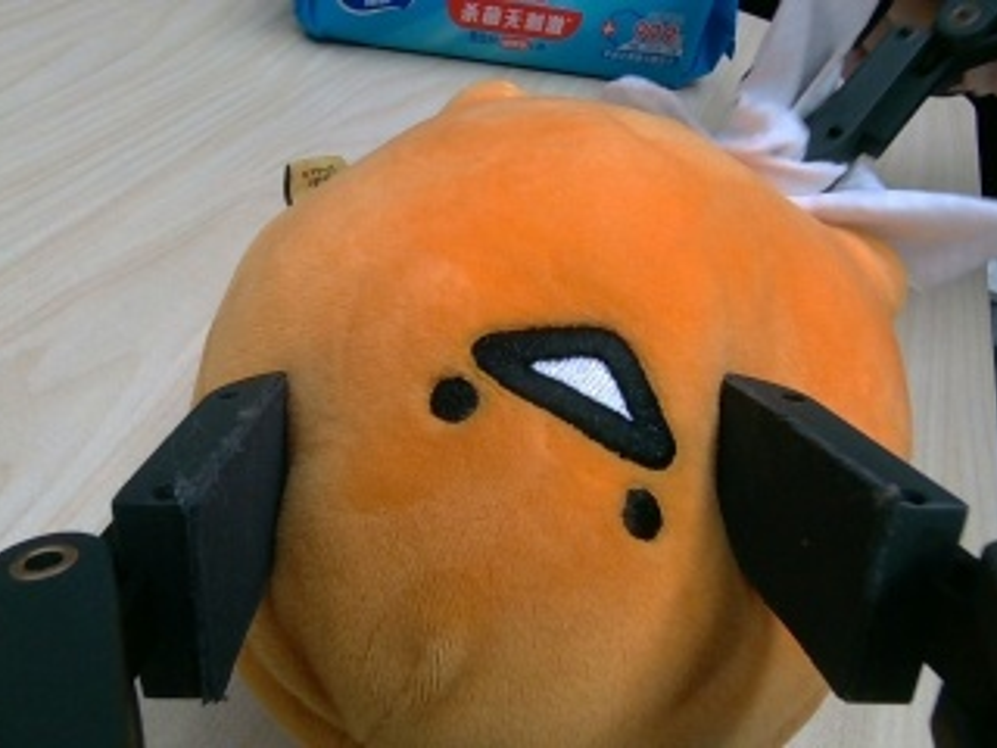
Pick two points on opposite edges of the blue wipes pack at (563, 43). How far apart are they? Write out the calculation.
Actual span: about 17.1 cm
Endpoints: (369, 43), (730, 43)
Apparent span = 730 - 369 = 361 px
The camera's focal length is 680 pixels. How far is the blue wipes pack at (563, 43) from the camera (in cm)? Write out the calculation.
Distance from the camera = focal length * actual span / apparent span = 680 * 17.1 / 361 = 32.2 cm
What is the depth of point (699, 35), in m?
0.311
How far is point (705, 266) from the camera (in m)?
0.090
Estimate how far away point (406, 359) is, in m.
0.085
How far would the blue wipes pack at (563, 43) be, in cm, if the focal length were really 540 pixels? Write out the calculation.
Distance from the camera = focal length * actual span / apparent span = 540 * 17.1 / 361 = 25.6 cm
